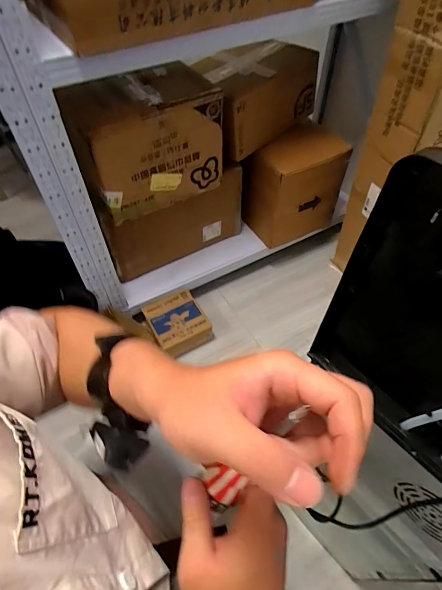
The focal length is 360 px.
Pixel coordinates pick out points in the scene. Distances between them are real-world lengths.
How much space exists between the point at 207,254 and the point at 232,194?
0.866ft

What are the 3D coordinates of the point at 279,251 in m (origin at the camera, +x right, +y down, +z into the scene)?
(0.252, -0.187, 1.545)

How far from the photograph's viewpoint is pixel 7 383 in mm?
300

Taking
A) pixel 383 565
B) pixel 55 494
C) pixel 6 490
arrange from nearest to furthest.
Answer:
pixel 6 490
pixel 55 494
pixel 383 565

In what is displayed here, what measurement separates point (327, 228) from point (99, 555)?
1382mm

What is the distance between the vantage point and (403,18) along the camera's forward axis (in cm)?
90.2

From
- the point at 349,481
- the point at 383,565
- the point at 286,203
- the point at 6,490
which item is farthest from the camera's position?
the point at 286,203

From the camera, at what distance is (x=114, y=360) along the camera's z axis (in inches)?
11.62

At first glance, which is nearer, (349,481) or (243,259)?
(349,481)

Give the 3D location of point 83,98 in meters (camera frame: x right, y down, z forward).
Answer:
(-0.375, -0.536, 0.982)

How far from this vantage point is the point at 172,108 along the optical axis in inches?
37.05

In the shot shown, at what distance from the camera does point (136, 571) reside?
29.8 cm

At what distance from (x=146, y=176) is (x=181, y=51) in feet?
1.136

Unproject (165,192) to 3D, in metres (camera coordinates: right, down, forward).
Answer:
(-0.173, -0.318, 1.121)

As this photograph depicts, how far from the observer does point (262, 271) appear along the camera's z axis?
1.627 meters

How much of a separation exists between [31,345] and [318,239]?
1366 millimetres

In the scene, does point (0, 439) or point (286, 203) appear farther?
point (286, 203)

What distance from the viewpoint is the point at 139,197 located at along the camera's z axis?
42.62 inches

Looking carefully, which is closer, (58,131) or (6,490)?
(6,490)

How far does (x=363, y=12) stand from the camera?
0.968m

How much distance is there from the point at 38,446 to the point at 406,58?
1.180 m

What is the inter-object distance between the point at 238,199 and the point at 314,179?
0.931 feet

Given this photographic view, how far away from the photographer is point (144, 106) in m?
0.964
